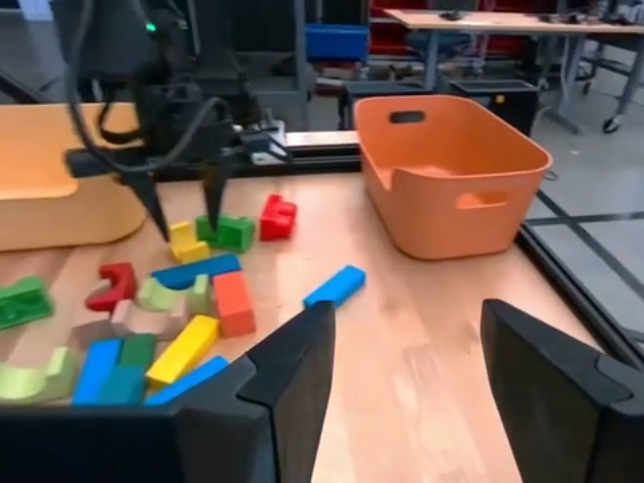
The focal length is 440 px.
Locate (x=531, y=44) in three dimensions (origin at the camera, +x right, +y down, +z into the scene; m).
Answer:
(1.900, -1.782, 3.758)

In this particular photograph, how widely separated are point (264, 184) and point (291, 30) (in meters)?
2.405

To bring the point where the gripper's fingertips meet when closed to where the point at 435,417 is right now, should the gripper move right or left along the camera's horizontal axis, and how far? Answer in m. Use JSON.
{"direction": "right", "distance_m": 0.068}

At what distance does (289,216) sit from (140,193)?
184 millimetres

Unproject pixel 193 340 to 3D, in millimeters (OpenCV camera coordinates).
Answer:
(-111, 87, 395)

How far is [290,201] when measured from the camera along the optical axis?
626 millimetres

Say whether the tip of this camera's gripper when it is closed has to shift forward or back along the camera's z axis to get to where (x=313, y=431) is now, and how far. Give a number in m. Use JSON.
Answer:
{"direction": "back", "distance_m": 0.021}

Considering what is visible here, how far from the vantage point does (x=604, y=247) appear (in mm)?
1867

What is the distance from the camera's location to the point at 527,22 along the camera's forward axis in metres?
2.869

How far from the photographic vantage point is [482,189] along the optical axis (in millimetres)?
437

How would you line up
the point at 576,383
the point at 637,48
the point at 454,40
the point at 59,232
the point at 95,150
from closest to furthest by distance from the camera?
the point at 576,383 < the point at 95,150 < the point at 59,232 < the point at 637,48 < the point at 454,40

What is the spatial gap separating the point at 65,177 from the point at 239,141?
0.338 m

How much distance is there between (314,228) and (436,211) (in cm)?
17.5

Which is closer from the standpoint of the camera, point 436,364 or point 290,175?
point 436,364

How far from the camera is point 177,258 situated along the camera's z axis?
0.509 m

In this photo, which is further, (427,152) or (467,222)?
(427,152)

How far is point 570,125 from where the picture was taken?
3103mm

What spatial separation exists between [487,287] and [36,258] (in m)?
0.512

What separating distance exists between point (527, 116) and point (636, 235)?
83.5 centimetres

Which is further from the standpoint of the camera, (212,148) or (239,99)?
(239,99)

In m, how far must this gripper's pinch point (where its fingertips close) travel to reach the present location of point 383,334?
0.315

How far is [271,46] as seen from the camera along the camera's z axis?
279.2 centimetres

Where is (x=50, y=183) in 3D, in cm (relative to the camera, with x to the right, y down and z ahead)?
(-37.6, -8.1, 64.6)

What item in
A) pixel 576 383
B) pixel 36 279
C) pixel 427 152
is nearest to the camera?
pixel 576 383

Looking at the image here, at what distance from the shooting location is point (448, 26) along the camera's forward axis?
2.800 meters

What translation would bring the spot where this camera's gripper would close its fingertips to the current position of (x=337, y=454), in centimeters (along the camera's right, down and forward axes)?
(-1.0, 13.7, 21.0)

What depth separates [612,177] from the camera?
243.5 centimetres
